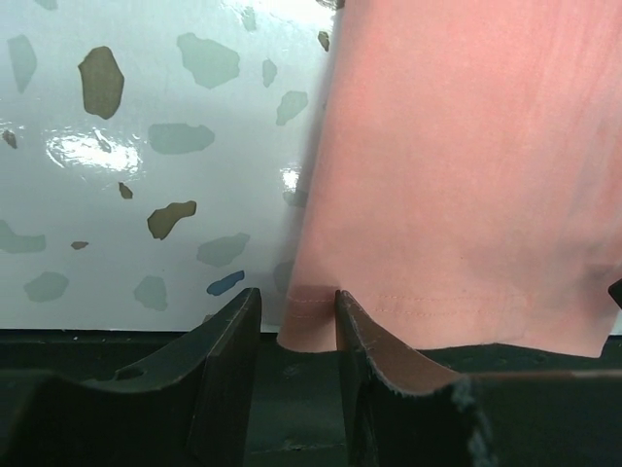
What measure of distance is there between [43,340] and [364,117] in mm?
143

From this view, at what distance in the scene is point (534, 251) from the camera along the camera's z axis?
6.98 inches

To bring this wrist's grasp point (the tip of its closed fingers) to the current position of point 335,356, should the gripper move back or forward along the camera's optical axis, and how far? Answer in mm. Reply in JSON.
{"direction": "forward", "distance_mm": 28}

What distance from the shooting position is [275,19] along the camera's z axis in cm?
12.1

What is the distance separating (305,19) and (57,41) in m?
0.074

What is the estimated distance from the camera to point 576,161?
0.550 feet

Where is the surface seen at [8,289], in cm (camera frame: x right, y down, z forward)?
(-10.7, 1.8, 12.9)

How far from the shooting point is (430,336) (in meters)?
0.173

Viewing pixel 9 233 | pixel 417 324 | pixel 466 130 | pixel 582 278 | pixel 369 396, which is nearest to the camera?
pixel 369 396

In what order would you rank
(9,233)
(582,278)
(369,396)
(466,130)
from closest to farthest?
(369,396), (9,233), (466,130), (582,278)

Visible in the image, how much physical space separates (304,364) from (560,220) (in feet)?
0.449

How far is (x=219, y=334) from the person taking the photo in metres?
0.098

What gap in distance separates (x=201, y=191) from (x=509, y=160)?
4.86 inches

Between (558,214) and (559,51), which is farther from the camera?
(558,214)

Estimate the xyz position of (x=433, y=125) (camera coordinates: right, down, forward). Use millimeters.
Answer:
(44, -42, 142)

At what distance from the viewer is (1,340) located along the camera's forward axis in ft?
0.442

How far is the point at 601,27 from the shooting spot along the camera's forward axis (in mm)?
147

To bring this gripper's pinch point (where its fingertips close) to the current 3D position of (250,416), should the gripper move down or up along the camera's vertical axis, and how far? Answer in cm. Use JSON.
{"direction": "down", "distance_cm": 5.8}

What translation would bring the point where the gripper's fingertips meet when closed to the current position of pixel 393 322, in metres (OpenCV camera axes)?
(0.041, 0.013, 0.017)

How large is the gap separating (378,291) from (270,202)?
2.30 inches

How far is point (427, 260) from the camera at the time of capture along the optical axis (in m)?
0.160

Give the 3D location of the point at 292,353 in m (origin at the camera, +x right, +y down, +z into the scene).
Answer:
(-0.011, 0.052, 0.169)

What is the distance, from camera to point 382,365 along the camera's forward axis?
7.8cm

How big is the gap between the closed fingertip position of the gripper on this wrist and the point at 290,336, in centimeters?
1.9

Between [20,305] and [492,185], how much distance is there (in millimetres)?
185
